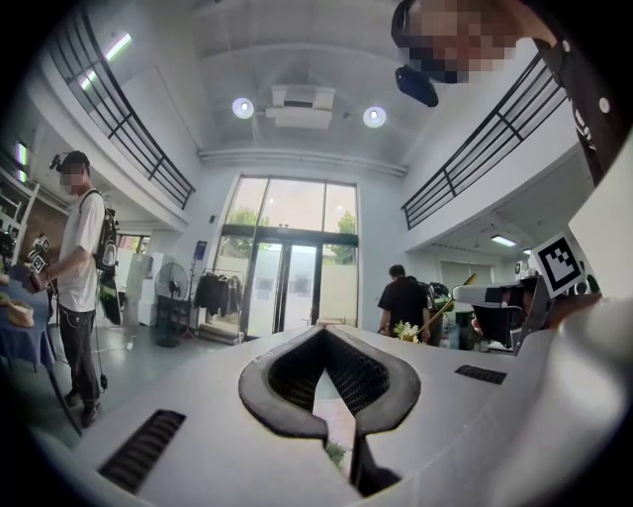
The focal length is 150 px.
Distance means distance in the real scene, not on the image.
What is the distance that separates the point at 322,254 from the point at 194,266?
9.391 ft

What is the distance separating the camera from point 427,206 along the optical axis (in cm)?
288.6

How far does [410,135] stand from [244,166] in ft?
15.178

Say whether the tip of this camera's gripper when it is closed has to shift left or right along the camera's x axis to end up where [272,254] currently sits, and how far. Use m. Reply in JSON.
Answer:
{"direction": "left", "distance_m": 1.083}

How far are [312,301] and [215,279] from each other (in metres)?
2.001

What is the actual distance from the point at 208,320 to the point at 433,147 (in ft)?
20.964

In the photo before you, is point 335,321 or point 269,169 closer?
point 335,321

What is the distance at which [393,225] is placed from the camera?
3.569 metres

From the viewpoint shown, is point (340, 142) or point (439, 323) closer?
point (439, 323)

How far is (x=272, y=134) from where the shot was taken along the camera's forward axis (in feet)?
11.649

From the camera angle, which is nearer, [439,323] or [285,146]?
[439,323]

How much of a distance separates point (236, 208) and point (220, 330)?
2.882 metres

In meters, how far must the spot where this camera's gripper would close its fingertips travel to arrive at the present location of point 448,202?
3.285

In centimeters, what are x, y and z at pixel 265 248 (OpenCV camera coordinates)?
(-124.9, -9.3, 331.3)

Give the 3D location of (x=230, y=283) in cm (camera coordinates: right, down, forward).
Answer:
(-169.4, 60.2, 257.0)

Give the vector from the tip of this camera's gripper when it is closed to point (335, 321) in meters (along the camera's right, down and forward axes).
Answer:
(0.320, 1.392, 2.836)

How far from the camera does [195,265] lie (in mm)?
2653

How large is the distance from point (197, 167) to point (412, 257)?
621.6 cm

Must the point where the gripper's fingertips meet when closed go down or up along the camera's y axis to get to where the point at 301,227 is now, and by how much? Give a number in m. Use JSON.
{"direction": "up", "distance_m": 0.650}

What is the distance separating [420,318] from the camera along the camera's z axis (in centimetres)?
151.2

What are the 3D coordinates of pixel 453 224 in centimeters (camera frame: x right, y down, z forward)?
(234.0, -48.9, 209.1)

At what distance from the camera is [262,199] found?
359.3 centimetres

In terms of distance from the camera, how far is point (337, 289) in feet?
10.643

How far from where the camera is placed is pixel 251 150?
10.456ft

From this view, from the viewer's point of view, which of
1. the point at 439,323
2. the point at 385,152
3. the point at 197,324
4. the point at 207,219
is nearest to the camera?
the point at 439,323

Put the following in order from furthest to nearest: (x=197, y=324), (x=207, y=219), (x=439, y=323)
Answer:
(x=207, y=219)
(x=197, y=324)
(x=439, y=323)

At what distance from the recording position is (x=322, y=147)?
12.307ft
